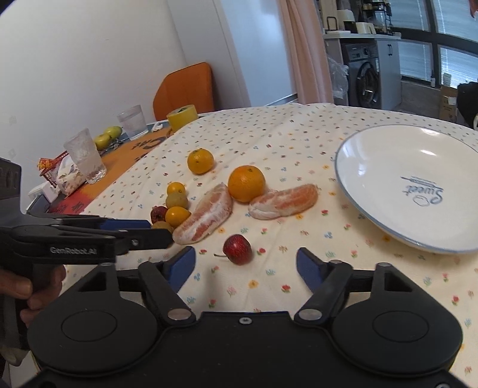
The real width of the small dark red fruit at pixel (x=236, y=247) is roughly 2.8 cm.
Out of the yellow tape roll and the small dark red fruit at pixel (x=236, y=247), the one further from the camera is the yellow tape roll.
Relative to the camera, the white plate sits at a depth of 20.2 cm.
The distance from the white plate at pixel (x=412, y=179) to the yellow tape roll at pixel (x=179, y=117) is 52.2 cm.
